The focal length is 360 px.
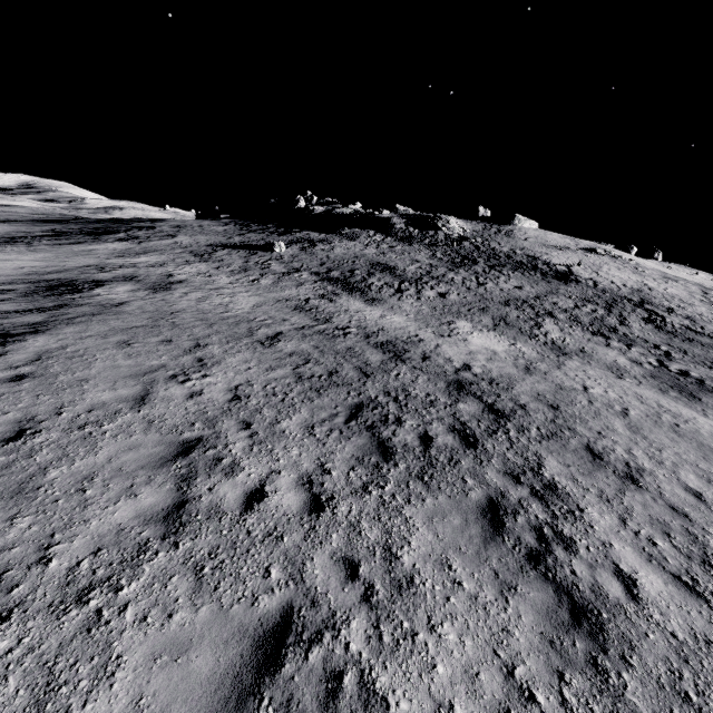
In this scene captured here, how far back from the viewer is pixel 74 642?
3664 millimetres

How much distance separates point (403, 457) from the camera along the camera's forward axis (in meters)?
7.61

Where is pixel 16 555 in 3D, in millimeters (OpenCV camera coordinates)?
(-4255, 2486, 4457)

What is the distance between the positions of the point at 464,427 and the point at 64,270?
81.2 feet

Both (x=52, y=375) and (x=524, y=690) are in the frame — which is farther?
(x=52, y=375)

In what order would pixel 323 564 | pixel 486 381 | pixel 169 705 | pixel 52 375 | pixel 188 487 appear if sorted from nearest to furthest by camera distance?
pixel 169 705
pixel 323 564
pixel 188 487
pixel 52 375
pixel 486 381

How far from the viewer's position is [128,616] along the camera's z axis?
3965mm

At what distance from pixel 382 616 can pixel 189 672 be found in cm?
213

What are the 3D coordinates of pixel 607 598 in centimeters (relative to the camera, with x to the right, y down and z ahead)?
(352, 340, 500)

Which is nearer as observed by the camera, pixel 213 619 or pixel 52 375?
pixel 213 619

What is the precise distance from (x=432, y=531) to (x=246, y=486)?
322 cm

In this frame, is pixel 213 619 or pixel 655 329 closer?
pixel 213 619

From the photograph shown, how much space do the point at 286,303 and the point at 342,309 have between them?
10.2ft

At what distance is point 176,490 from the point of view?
19.2 feet

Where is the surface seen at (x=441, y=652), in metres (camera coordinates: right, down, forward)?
(0.97, 3.37, 4.06)

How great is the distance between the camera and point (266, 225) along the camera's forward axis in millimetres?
57688

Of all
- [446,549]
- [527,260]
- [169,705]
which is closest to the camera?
[169,705]

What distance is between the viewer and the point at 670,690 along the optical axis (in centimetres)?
402

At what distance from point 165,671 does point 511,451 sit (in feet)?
24.0

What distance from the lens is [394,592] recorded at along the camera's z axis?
4.68 meters

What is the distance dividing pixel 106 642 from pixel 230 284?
2147 cm

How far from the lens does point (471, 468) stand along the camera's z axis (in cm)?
750

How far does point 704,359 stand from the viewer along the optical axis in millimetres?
18516
